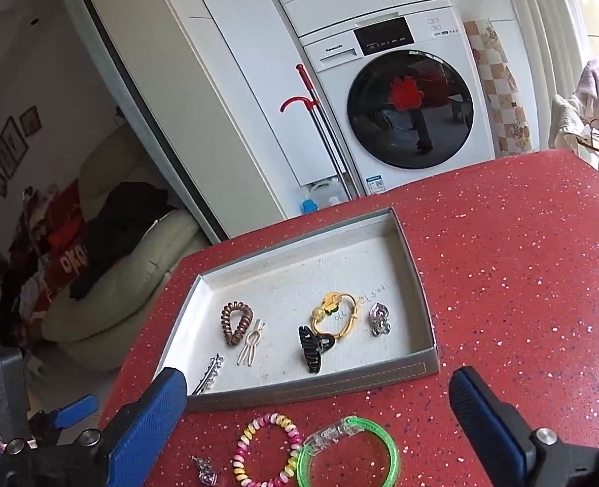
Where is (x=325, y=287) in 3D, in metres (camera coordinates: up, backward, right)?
(-0.050, -0.350, 0.029)

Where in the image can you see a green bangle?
[348,465]

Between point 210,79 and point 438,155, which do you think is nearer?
point 210,79

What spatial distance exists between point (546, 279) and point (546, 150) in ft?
0.985

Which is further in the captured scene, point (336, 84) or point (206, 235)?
point (206, 235)

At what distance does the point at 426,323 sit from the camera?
0.238 meters

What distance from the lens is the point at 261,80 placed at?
113.9cm

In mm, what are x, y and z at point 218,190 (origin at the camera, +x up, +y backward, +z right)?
(197, -1117, -296)

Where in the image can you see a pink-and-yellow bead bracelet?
(267, 452)

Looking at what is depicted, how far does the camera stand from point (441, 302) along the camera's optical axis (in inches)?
10.42

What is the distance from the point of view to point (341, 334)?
0.277m

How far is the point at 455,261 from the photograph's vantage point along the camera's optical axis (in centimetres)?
29.7

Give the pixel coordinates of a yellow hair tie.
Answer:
(334,320)

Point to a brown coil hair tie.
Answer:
[237,321]

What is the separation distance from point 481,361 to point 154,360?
41.1 centimetres

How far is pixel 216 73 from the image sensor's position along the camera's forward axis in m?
0.921

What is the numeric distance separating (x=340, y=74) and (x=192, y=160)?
24.58 inches

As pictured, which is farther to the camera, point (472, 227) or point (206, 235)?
point (206, 235)

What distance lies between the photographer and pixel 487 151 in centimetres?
109.7

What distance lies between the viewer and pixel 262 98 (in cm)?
118.6

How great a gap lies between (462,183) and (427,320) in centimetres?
27.3

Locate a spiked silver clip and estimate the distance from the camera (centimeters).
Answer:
(208, 374), 30.7 centimeters

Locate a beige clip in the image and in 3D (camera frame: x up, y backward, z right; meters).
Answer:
[252, 341], at (-0.106, -0.329, -0.053)
